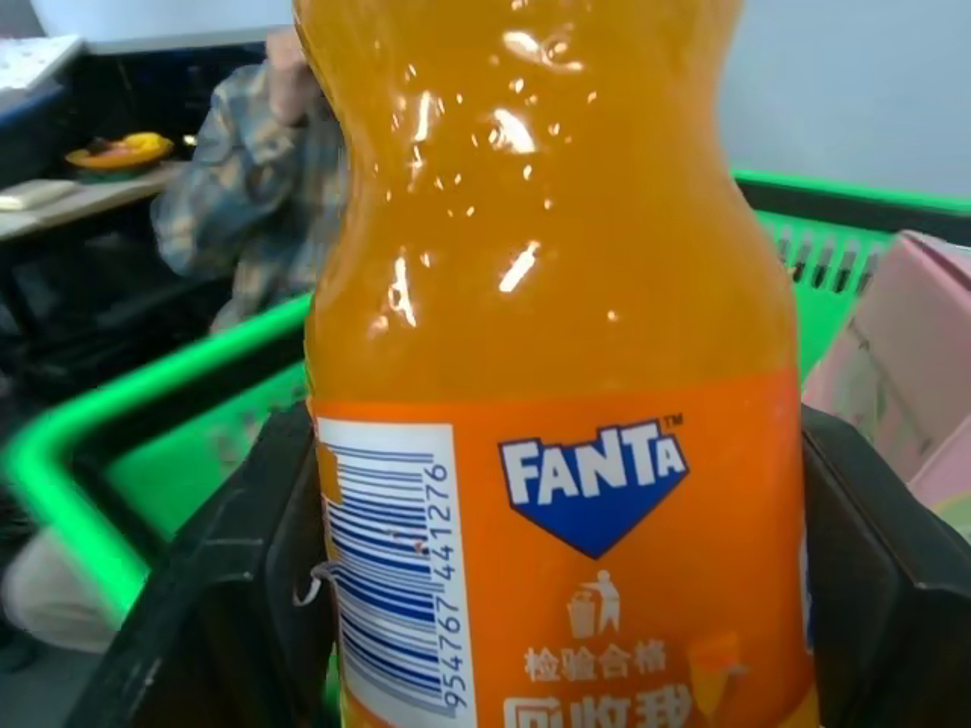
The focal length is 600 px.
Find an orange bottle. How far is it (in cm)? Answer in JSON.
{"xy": [554, 304], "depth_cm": 6.0}
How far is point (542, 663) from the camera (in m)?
0.060
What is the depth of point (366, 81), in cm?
6.9
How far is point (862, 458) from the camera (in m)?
0.072
